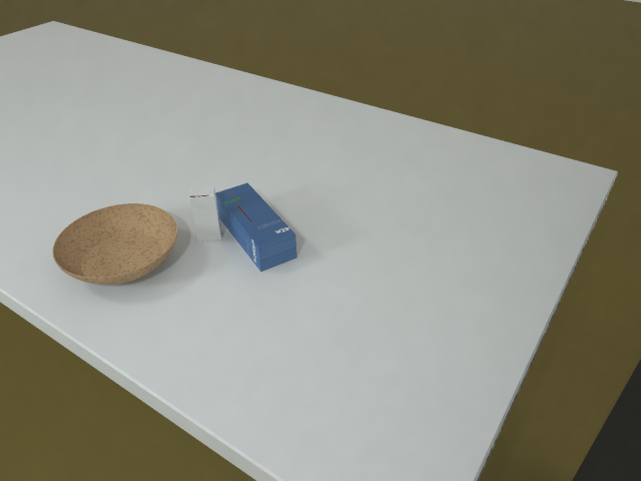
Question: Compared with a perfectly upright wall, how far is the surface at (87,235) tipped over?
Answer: 43 degrees

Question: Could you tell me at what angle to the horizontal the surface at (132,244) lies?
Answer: 0 degrees

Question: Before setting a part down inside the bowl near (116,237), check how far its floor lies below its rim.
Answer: 1 in

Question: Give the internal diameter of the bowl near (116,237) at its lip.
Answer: 5 in

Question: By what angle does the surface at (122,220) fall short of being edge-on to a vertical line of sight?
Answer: 42 degrees

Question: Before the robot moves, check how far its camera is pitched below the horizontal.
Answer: 39 degrees

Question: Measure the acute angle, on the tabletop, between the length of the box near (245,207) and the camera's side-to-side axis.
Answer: 59 degrees

